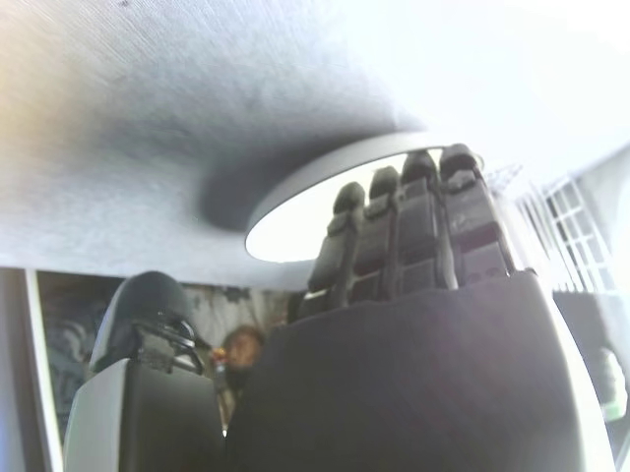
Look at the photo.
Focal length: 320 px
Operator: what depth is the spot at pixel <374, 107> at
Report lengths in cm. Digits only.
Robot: 17.4
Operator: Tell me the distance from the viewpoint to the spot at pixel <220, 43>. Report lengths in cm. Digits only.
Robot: 10.9
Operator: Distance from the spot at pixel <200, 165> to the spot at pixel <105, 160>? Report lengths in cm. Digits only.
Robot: 4.3
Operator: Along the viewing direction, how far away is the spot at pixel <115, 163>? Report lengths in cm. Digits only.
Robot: 15.1
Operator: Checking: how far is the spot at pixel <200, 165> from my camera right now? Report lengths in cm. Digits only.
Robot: 17.5
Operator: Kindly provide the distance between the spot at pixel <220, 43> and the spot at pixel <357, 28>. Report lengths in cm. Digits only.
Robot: 5.0
